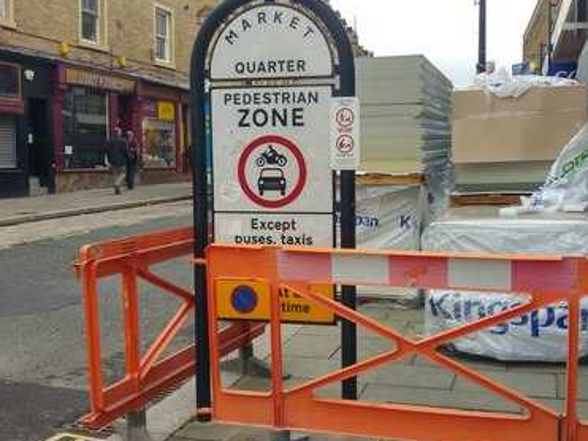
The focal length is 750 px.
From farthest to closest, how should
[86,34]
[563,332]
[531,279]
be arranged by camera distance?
[86,34] > [563,332] > [531,279]

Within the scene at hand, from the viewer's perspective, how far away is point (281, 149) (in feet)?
13.8

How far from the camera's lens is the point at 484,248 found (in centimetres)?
557

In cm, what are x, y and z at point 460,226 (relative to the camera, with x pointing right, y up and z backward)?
(128, -4, -566)

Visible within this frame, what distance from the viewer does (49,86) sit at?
21.9 m

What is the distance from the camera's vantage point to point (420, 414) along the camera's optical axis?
3.35m

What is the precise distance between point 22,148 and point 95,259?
18.5 meters

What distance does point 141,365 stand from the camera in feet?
13.6

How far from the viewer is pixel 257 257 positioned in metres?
3.53

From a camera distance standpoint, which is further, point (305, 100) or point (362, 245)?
point (362, 245)

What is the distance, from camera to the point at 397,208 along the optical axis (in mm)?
7536

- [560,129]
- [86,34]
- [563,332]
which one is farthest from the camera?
[86,34]

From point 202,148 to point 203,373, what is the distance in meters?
1.24

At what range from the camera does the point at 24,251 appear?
11.6 m

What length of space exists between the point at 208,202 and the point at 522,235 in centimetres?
247

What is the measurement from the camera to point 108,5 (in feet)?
80.9

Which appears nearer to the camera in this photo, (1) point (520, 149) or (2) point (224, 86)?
(2) point (224, 86)

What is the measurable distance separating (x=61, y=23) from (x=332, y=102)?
791 inches

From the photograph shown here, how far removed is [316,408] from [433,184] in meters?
5.32

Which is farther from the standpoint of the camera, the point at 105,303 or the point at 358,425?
the point at 105,303

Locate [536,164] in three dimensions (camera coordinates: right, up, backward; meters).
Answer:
(2.40, 0.56, -7.26)

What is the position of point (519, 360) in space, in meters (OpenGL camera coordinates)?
(1.62, -1.01, -5.27)

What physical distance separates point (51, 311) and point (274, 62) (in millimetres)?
4391
